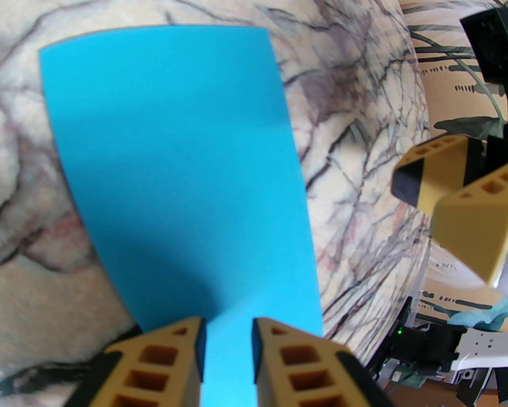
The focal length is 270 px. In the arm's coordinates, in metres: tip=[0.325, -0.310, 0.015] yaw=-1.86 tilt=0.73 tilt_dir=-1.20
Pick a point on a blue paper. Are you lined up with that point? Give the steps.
Blue paper: at (170, 122)
Spot straight below the gripper: (204, 310)
Gap right in the picture: about -0.014 m
Gap up in the picture: about 0.071 m
Picture right, in the arm's axes = (cos(yaw), sin(yaw)) = (cos(-1.86), sin(-1.86)) = (-0.285, -0.958)
Picture up, in the arm's axes = (-sin(yaw), cos(yaw)) = (0.958, -0.285)
Move = gap right * picture right + gap up * picture up = -0.014 * (-0.285, -0.958) + 0.071 * (0.958, -0.285) = (0.072, -0.007) m
New position = tip + move = (0.325, -0.310) + (0.072, -0.007) = (0.397, -0.317) m
Distance to move = sqrt(0.072^2 + (-0.007)^2) = 0.072 m
Lined up (within 0.02 m)? 0.072 >= 0.02, so no
